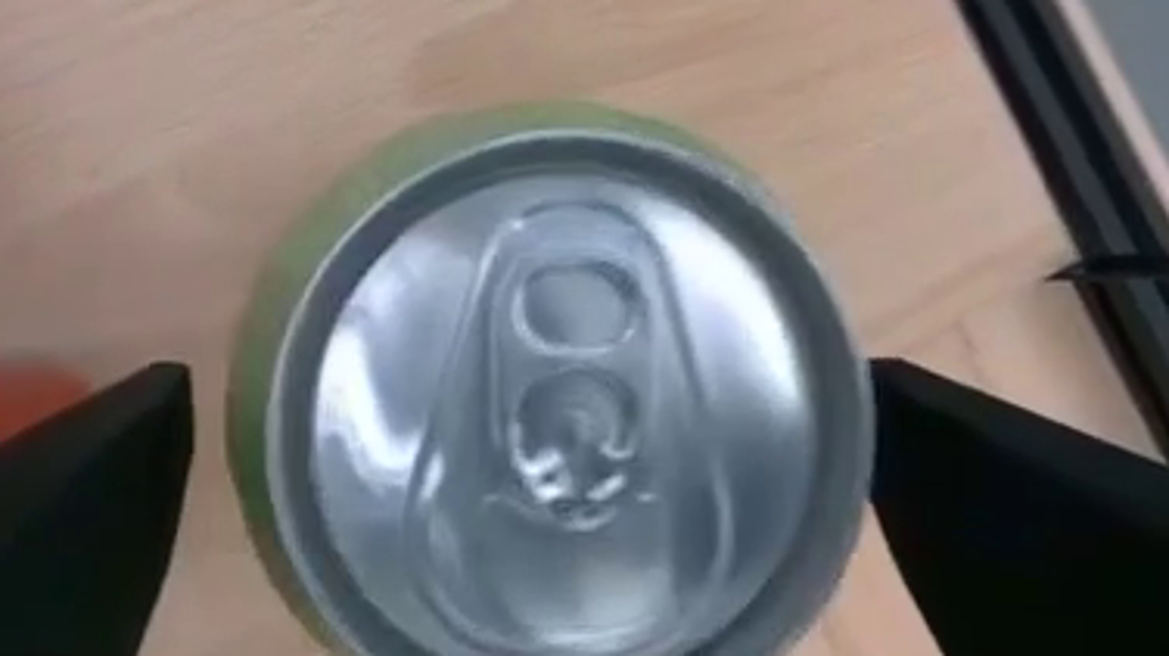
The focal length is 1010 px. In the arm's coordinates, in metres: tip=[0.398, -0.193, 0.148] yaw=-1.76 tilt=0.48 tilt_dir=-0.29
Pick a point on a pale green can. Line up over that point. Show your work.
Pale green can: at (542, 421)
Where the gripper would land: (537, 397)
Gap right in the image ~ -0.003 m
Gap up in the image ~ -0.002 m
Image right, in the arm's axes = (cos(yaw), sin(yaw)) = (cos(-1.76), sin(-1.76)) = (-0.188, -0.982)
Image up, in the arm's axes = (-sin(yaw), cos(yaw)) = (0.982, -0.188)
Move = gap right * image right + gap up * image up = -0.003 * (-0.188, -0.982) + (-0.002) * (0.982, -0.188) = (-0.001, 0.003) m
New position = tip + move = (0.398, -0.193) + (-0.001, 0.003) = (0.397, -0.190) m
Distance to move = sqrt((-0.001)**2 + 0.003**2) = 0.003 m
Lined up to begin with (within 0.02 m)? 0.003 < 0.02, so yes
